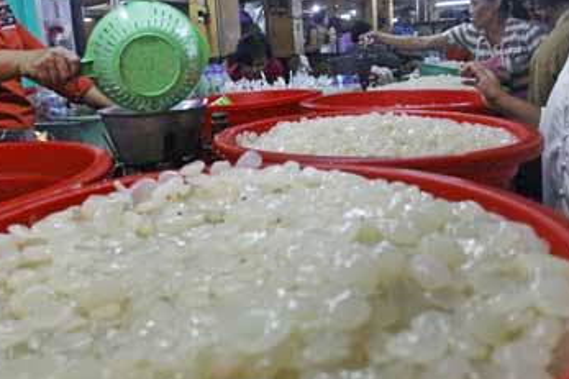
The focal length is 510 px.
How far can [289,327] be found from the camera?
0.48 meters

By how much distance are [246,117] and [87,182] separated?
3.58 feet

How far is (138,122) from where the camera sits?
1.24 metres

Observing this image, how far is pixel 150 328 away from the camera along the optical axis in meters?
0.52

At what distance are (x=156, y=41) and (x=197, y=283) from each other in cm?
90

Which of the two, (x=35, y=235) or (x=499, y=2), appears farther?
(x=499, y=2)

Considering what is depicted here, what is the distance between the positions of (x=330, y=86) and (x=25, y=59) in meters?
2.39

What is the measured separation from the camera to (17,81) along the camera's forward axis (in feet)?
5.51

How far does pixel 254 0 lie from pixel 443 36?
10.6ft

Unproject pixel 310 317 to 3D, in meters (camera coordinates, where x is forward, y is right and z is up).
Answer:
(0.50, 0.02, -0.12)

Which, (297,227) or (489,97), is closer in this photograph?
(297,227)

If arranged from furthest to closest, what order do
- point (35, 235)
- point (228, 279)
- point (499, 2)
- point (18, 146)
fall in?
1. point (499, 2)
2. point (18, 146)
3. point (35, 235)
4. point (228, 279)

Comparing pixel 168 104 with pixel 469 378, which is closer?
pixel 469 378

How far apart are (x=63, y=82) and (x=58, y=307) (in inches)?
35.4

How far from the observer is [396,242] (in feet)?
2.20

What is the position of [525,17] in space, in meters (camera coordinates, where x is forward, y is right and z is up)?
(4.39, 1.98, 1.44)

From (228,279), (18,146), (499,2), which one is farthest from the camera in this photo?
(499,2)

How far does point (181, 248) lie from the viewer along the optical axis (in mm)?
719

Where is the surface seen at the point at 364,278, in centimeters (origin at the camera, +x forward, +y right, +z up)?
(55, 8, -9)

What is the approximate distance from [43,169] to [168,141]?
0.31 metres

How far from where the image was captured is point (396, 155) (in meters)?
1.33

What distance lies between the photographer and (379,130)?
1516mm

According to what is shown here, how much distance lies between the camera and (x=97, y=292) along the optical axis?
59cm
